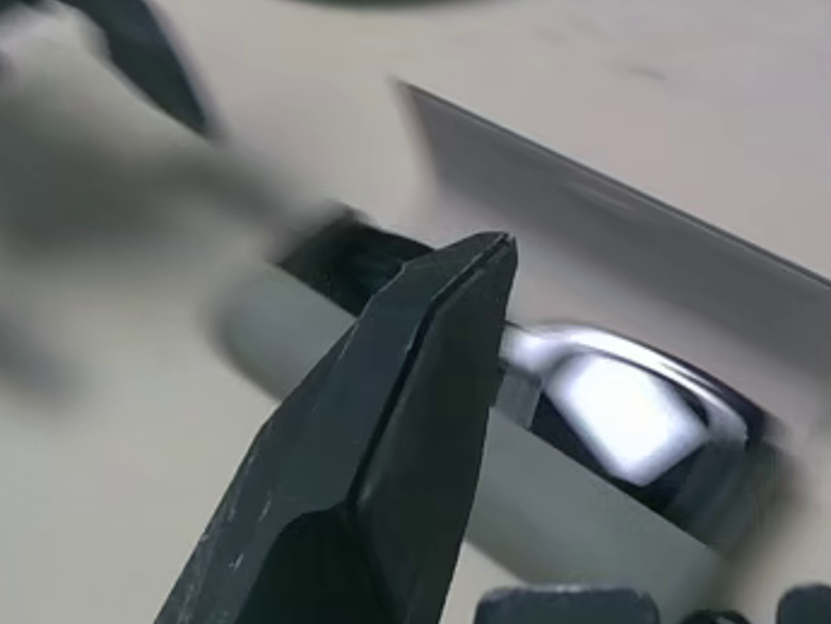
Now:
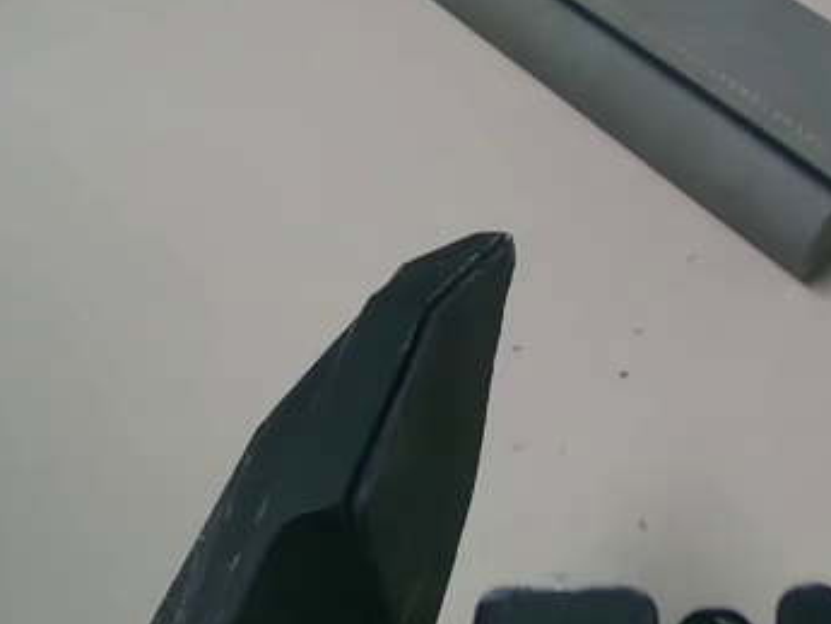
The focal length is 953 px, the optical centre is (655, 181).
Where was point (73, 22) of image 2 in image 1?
out of view
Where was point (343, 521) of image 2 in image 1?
on the gripper
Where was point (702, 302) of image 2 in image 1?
out of view
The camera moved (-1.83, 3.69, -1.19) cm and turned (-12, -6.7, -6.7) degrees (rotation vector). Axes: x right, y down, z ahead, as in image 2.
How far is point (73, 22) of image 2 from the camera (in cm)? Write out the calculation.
Match in image 1: out of view, so can't triangulate
Depth by eye ≈ 27.2 cm
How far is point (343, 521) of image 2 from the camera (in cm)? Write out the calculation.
Match in image 1: it moves with the camera, so can't triangulate
Depth by eye ≈ 7.5 cm
